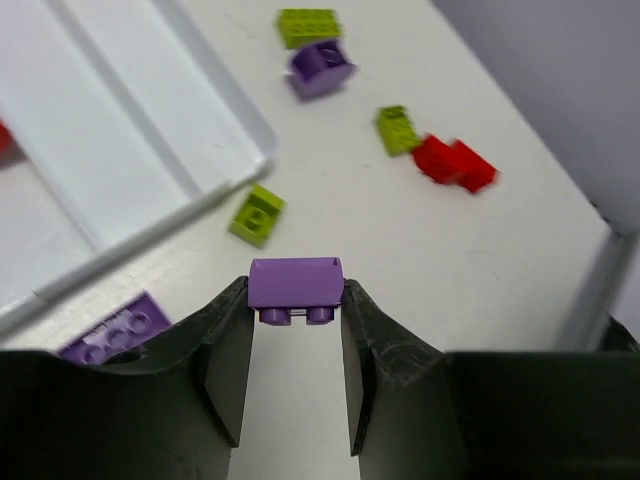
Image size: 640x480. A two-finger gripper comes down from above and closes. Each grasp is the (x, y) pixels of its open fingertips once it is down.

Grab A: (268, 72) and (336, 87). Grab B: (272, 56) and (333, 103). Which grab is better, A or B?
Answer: B

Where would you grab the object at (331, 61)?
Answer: [[277, 70], [354, 81]]

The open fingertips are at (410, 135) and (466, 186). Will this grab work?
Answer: No

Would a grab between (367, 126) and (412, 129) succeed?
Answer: Yes

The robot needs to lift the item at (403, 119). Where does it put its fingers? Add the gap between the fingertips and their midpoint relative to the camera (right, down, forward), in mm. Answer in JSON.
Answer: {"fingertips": [[423, 185], [440, 132]], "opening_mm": 80, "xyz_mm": [132, -95, 432]}

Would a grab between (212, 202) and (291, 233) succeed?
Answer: No

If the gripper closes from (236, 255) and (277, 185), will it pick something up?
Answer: Yes

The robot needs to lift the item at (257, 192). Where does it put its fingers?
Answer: [[237, 246], [266, 185]]

